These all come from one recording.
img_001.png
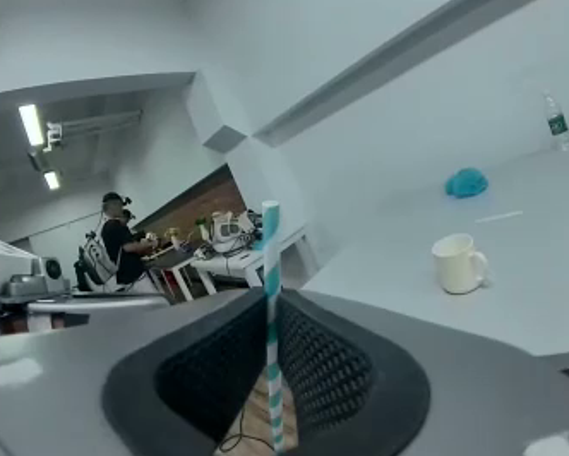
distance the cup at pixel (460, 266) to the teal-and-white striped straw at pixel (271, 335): 468mm
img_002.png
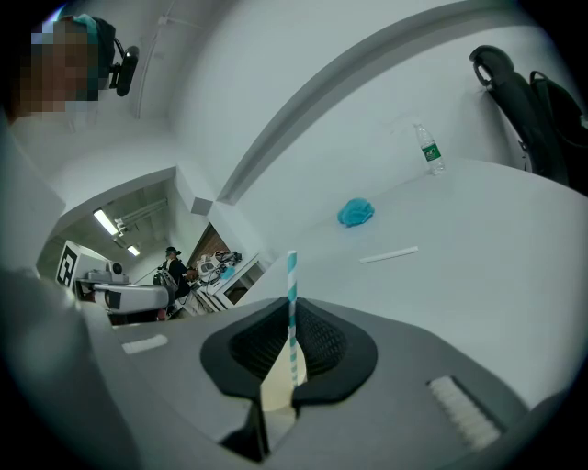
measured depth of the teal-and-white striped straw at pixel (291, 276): 101mm
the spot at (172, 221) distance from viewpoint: 3014mm
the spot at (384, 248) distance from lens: 289mm
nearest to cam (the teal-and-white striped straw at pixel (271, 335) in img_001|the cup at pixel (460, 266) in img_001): The teal-and-white striped straw
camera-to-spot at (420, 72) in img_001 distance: 1062mm
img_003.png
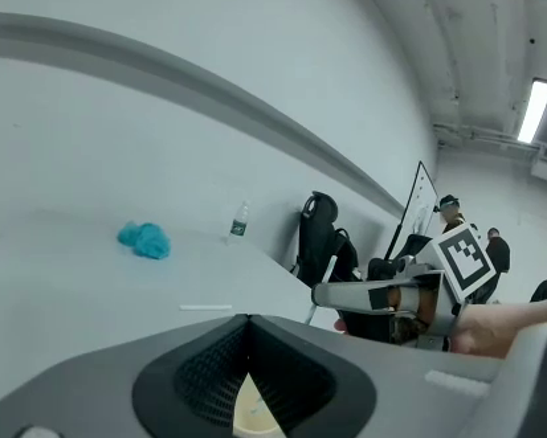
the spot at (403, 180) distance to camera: 2315mm
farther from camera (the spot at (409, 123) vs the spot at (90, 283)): The spot at (409, 123)
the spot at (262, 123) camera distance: 1114mm
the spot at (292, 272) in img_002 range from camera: 101mm
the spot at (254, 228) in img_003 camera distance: 1305mm
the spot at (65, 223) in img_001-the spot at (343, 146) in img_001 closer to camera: The spot at (343, 146) in img_001
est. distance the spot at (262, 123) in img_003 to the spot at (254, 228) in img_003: 655mm
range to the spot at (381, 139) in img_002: 628mm
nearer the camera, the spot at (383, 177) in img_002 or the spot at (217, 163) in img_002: The spot at (383, 177) in img_002
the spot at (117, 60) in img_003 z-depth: 576mm
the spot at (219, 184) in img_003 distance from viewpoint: 1060mm
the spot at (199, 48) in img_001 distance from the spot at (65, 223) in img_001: 5483mm
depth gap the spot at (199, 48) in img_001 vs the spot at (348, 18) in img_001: 720mm
